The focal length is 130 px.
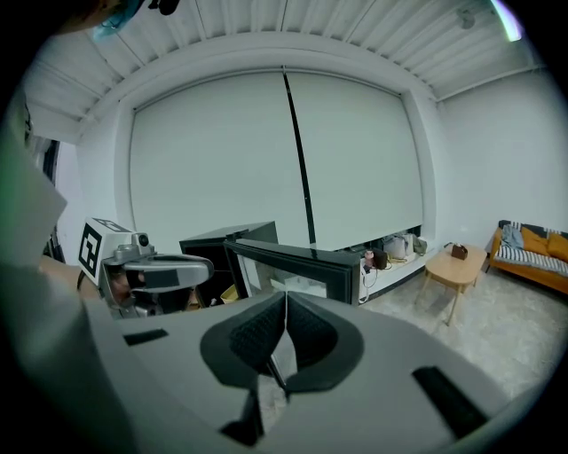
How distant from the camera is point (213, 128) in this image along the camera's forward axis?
95.3cm

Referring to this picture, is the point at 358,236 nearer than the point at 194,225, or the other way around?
the point at 194,225

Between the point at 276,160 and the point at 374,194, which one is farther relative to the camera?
the point at 374,194

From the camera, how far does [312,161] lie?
3.698ft

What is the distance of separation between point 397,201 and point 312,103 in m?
1.46

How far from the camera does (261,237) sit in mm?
601

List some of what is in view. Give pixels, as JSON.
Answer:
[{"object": "open door", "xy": [301, 258]}]

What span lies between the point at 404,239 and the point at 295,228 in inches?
48.16

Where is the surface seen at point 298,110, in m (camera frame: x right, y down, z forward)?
(0.105, -1.106, 1.032)

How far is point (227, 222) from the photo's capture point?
1108 mm

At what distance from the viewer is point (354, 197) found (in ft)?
4.08

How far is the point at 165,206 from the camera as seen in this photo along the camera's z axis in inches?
38.52

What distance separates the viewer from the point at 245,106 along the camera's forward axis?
965 mm

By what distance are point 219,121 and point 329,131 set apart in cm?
103.3

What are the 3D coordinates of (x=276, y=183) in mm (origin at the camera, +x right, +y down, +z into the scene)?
(-96, -376, 1133)

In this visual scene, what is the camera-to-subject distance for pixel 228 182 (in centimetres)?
105.9

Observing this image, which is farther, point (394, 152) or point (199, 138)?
point (394, 152)

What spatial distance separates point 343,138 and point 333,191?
0.57 metres
